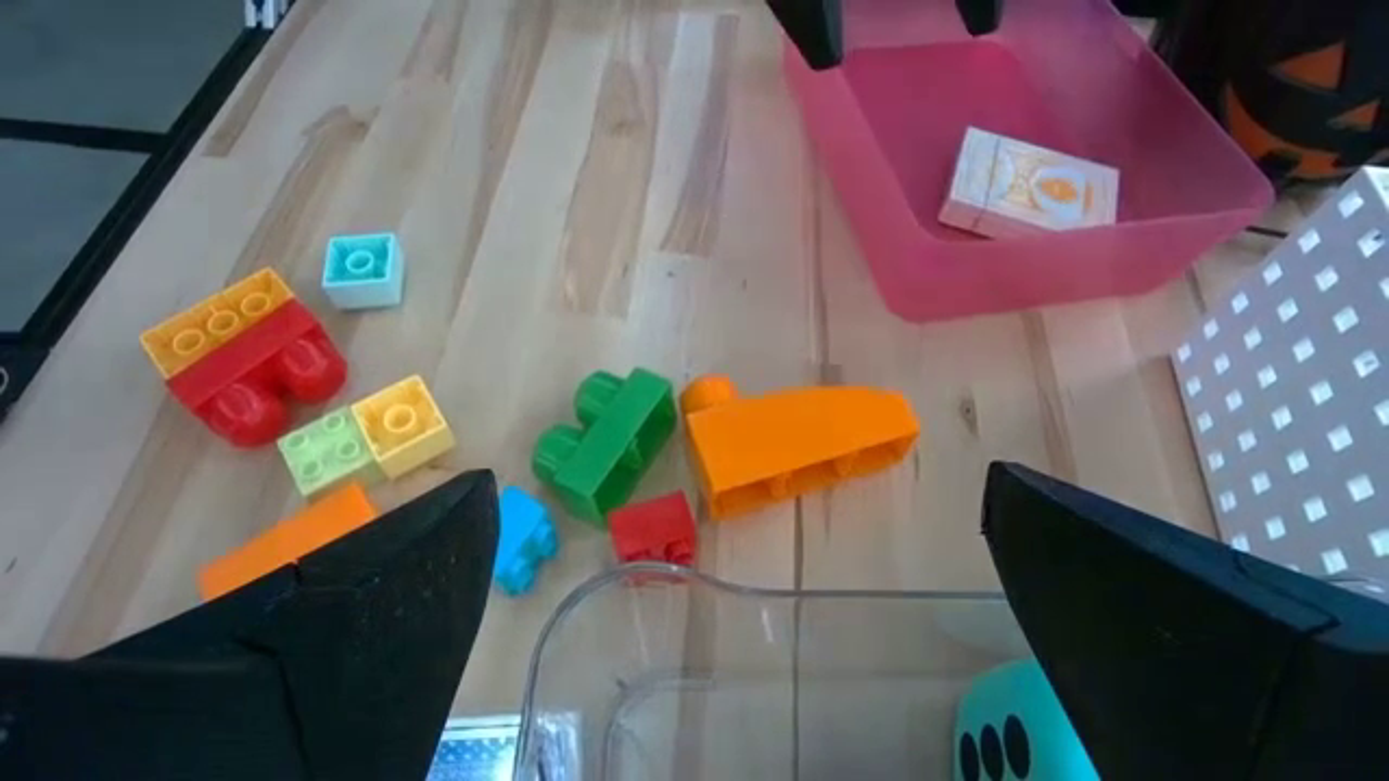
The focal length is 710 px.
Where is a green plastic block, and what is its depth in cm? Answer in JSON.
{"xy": [591, 458], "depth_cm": 28.8}
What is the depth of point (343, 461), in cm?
29.4
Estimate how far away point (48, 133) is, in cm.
159.3
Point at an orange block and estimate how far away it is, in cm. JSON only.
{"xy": [784, 443], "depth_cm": 29.6}
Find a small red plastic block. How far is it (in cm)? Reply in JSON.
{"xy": [283, 361], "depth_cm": 31.4}
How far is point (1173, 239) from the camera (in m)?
0.346
